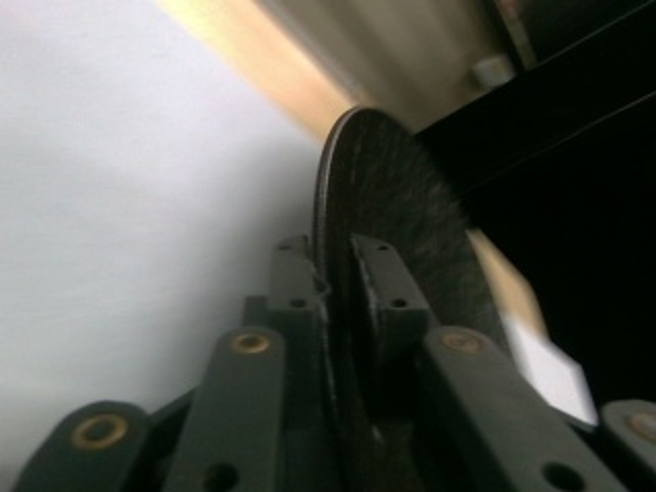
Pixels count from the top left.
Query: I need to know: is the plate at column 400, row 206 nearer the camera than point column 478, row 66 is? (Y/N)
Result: Y.
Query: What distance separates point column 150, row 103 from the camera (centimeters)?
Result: 11.3
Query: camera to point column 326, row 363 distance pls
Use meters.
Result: 0.079
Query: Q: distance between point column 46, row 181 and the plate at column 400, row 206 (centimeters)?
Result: 14.8
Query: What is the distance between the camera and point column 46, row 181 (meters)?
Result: 0.082
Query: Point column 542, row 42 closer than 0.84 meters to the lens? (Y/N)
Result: N.
